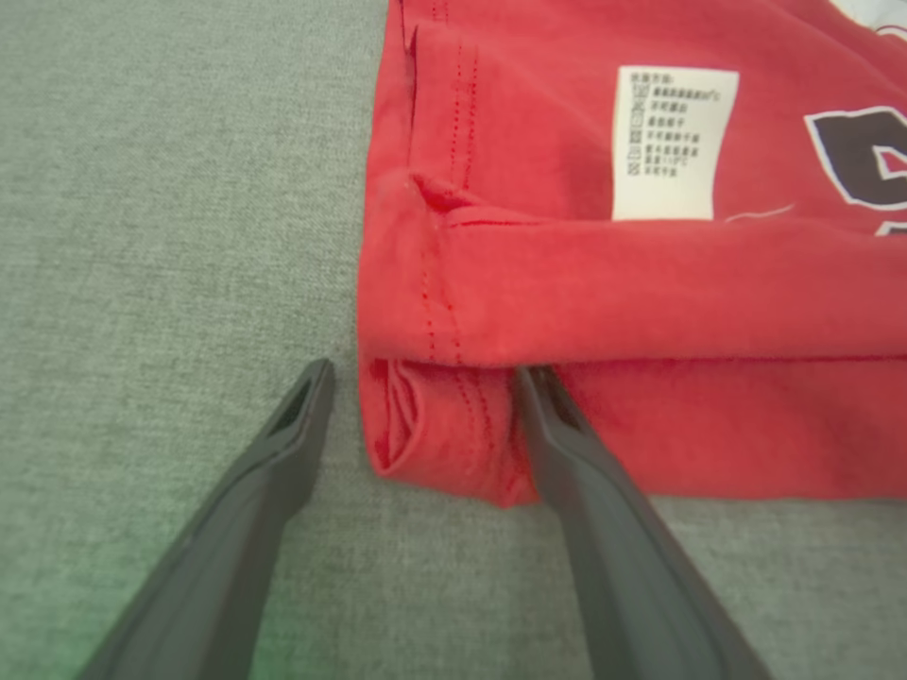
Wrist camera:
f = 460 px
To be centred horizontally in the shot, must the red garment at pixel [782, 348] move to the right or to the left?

left

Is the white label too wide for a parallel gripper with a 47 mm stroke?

No.

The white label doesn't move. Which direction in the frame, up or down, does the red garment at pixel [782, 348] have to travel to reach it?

up

